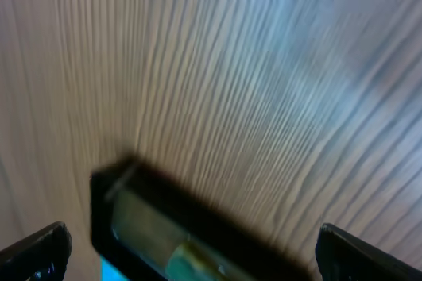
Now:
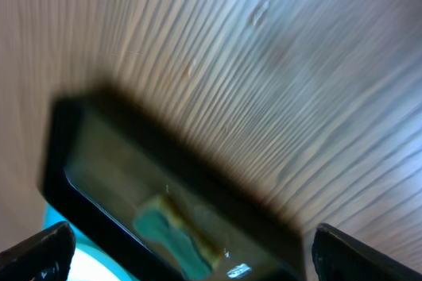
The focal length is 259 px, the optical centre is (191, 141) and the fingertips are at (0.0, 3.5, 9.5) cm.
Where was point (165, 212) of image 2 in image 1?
[188, 257]
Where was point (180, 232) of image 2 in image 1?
[202, 274]
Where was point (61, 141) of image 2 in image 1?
[104, 205]
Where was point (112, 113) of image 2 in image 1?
[134, 180]
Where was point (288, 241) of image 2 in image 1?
[299, 280]
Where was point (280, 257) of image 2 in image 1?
out of view
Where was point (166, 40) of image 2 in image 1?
[166, 120]
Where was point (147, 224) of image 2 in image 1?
[174, 268]
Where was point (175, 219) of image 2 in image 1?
[197, 262]
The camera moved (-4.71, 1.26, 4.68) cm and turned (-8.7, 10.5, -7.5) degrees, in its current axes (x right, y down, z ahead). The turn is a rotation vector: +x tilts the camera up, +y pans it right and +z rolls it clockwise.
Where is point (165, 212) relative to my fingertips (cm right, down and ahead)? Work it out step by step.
In image 1: (188, 257)
Lens distortion: small
Corrected for the turn = (188, 257) rotated by (8.7, -10.5, 7.5) degrees = (129, 210)
Parallax in x = 129 − 165 = -36 px
Pixels from centre = 129 − 191 = -62 px
Depth = (focal length × move right − pixels from centre × move ahead) ÷ parallax = (259 × (-4.71) − (-62) × 4.68) ÷ (-36) = (-1219.89 − (-290.16)) ÷ (-36) = -929.73 ÷ (-36) = 25.8 cm
Right of the camera = (x − centre x) × depth ÷ focal length = (165 − 191) × 25.8 ÷ 259 = -2.6 cm
Down from the camera = (y − centre y) × depth ÷ focal length = (212 − 141) × 25.8 ÷ 259 = 7.1 cm
Offset = (right, down, depth) − fingertips = (-2.6, 7.1, 25.8) − (0.0, 3.5, 9.5) = (-2.6, 3.6, 16.3) cm
Is that point where the fingertips would close? no
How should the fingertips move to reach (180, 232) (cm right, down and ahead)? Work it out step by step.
In image 1: (202, 274)
Lens distortion: small
Corrected for the turn = (202, 274) rotated by (8.7, -10.5, 7.5) degrees = (141, 226)
Parallax in x = 141 − 180 = -39 px
Pixels from centre = 141 − 191 = -50 px
Depth = (focal length × move right − pixels from centre × move ahead) ÷ parallax = (259 × (-4.71) − (-50) × 4.68) ÷ (-39) = (-1219.89 − (-234)) ÷ (-39) = -985.89 ÷ (-39) = 25.3 cm
Right of the camera = (x − centre x) × depth ÷ focal length = (180 − 191) × 25.3 ÷ 259 = -1.1 cm
Down from the camera = (y − centre y) × depth ÷ focal length = (232 − 141) × 25.3 ÷ 259 = 8.9 cm
Offset = (right, down, depth) − fingertips = (-1.1, 8.9, 25.3) − (0.0, 3.5, 9.5) = (-1.1, 5.4, 15.8) cm
Is that point where the fingertips would close? no
